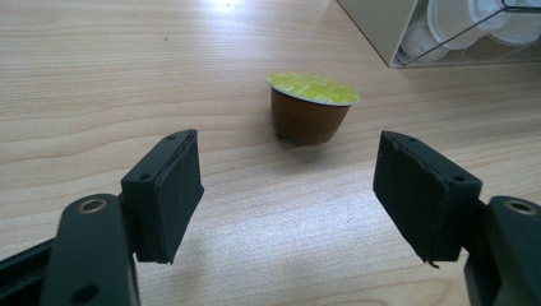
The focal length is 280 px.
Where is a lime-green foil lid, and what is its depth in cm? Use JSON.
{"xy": [310, 88], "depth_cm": 14.6}
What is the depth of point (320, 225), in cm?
14.5
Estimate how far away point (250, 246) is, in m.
0.132
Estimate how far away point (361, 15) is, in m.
0.266
